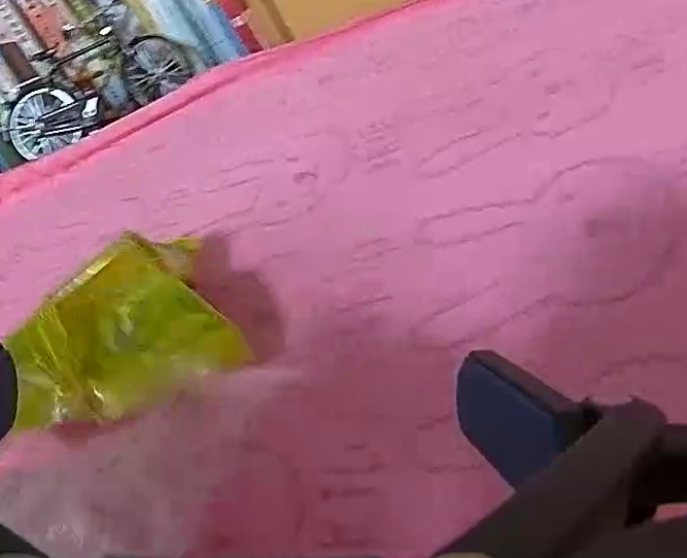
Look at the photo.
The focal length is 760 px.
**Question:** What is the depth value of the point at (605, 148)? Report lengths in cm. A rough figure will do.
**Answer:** 30 cm

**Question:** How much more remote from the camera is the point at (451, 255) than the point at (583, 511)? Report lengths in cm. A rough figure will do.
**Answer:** 23 cm

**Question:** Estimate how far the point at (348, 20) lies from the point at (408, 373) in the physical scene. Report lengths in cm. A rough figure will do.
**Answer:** 33 cm

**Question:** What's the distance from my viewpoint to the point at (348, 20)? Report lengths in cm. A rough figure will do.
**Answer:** 52 cm

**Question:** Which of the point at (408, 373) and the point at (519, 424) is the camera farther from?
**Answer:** The point at (408, 373)

